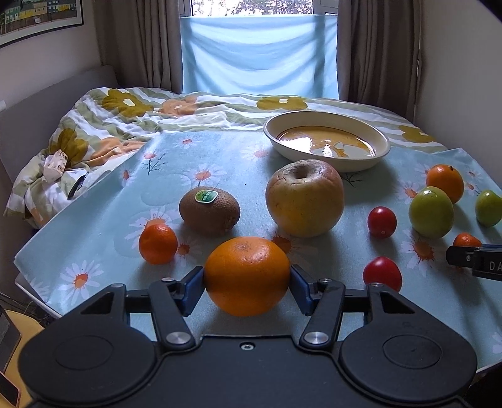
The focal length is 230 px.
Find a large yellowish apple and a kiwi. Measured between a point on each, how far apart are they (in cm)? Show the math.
Large yellowish apple: pixel (304, 197), depth ≈ 18.1 cm
Kiwi: pixel (210, 211), depth ≈ 20.6 cm
Offset in the image plane ≈ 7.9 cm
Depth offset = 20.6 − 18.1 = 2.5 cm
Straight-line distance = √(offset in the image plane² + depth offset²) = √(7.9² + 2.5²) = 8.3 cm
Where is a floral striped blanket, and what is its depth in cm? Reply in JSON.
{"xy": [131, 116], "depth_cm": 103.5}
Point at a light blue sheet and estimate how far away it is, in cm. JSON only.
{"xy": [257, 53], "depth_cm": 133.0}
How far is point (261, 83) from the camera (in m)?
1.465
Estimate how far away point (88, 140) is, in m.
0.833
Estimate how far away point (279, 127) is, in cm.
37.9
